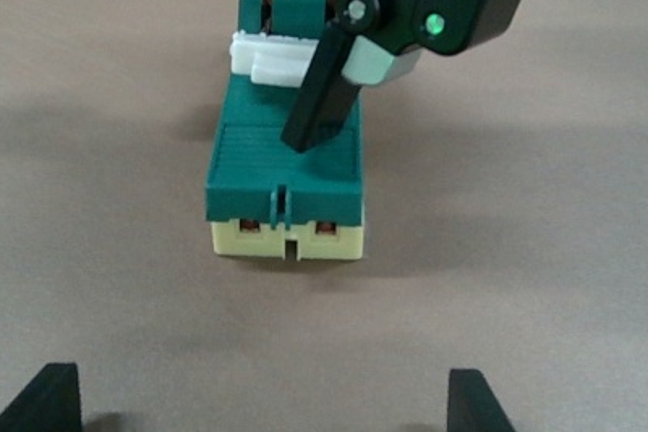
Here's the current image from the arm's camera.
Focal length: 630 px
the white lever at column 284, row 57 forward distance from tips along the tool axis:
26 millimeters.
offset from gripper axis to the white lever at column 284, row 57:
Right: 5 millimeters, then up: 92 millimeters.
